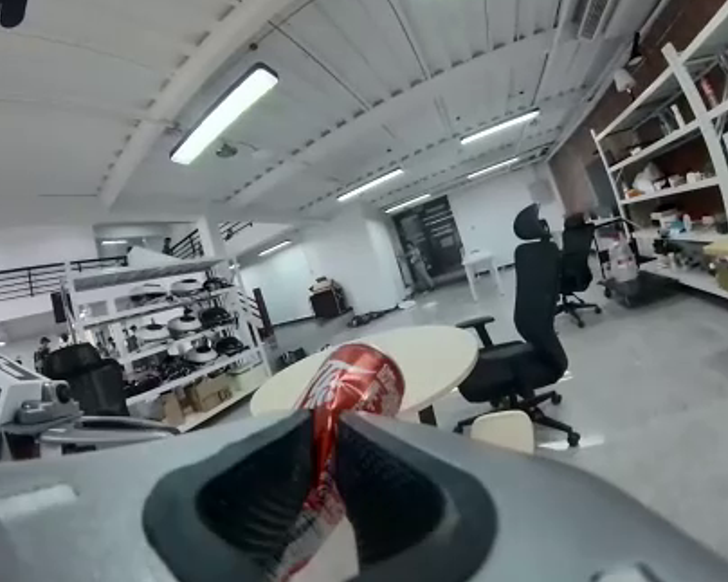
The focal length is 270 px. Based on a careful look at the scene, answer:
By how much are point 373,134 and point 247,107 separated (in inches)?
84.12

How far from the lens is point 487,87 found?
2780mm

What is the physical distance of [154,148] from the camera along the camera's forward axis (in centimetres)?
188.4

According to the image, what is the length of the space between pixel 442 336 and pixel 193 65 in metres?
2.138

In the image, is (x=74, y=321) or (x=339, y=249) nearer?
(x=74, y=321)

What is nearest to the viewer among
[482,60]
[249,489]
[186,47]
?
[249,489]

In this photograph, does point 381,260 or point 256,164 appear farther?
point 381,260

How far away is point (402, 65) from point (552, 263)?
7.355 feet

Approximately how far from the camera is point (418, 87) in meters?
2.417

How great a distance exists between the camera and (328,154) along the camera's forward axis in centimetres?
317.8

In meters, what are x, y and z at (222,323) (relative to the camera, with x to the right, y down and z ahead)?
(-1.587, 0.380, 2.803)

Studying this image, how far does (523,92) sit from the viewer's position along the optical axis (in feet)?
10.032

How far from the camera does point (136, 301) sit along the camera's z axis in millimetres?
2137

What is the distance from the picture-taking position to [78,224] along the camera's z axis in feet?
6.096

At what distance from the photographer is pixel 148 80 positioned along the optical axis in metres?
1.192

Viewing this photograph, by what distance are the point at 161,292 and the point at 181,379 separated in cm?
88.4

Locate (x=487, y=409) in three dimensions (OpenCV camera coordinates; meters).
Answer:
(0.824, 0.780, 1.681)

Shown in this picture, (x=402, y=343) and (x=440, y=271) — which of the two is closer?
(x=402, y=343)

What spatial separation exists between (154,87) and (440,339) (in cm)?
241.1

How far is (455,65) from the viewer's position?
88.16 inches

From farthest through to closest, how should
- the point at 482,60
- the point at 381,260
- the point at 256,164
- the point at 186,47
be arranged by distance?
the point at 381,260, the point at 256,164, the point at 482,60, the point at 186,47

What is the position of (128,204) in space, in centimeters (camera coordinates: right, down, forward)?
(-270.0, -100.3, 237.4)

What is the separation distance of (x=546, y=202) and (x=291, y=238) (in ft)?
17.025
